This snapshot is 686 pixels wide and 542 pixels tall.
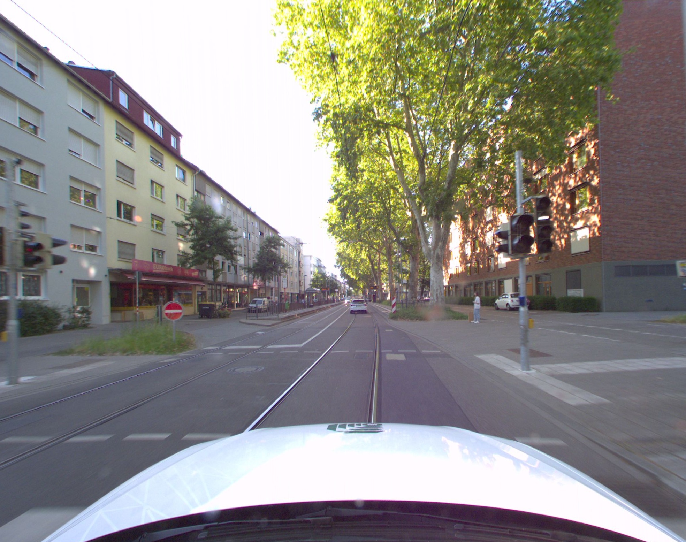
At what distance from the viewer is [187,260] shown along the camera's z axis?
29.2 metres

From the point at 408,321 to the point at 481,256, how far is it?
29.0 meters

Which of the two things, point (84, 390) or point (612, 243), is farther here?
point (612, 243)

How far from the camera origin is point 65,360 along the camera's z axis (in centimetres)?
943

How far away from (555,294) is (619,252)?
5.19m

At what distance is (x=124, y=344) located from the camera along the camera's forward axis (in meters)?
10.8

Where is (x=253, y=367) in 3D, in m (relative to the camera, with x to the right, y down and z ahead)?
(-2.04, 2.20, 7.62)

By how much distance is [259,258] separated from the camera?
153 feet

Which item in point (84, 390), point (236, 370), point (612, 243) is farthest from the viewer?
point (612, 243)

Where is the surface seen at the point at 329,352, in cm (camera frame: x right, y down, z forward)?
(-37, 235, 972)

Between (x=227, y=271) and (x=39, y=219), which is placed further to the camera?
(x=227, y=271)

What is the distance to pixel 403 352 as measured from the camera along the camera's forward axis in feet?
30.2

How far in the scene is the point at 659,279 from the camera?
2187 centimetres

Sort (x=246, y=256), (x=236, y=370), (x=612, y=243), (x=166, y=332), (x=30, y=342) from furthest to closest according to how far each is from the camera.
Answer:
(x=246, y=256)
(x=612, y=243)
(x=30, y=342)
(x=166, y=332)
(x=236, y=370)

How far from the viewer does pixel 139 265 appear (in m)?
25.2

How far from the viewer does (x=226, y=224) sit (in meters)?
29.9

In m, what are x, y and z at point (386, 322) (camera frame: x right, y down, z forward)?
(2.59, 3.06, 19.99)

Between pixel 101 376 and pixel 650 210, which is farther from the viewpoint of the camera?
pixel 650 210

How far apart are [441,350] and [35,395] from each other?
904 cm

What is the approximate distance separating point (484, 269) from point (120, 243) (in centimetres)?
3857

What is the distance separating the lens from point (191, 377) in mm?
6792

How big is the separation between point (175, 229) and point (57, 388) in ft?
92.7

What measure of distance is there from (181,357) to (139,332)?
3.49 metres
